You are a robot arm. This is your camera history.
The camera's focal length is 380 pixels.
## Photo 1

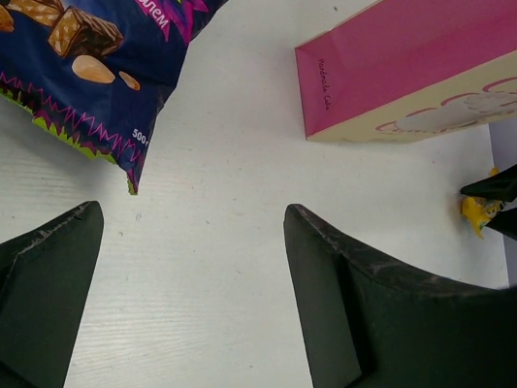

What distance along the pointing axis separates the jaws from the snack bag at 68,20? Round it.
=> 0.14 meters
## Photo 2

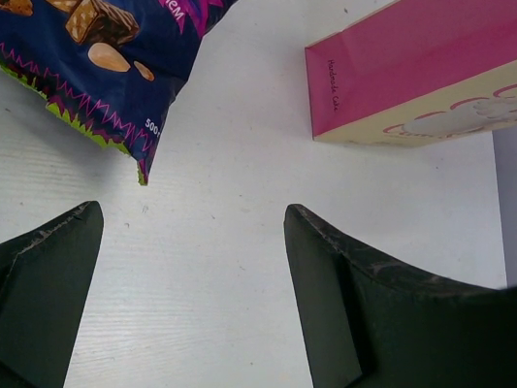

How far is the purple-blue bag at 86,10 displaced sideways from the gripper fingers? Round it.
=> left: 0.07 meters
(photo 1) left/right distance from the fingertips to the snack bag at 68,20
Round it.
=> left: 0.08 meters
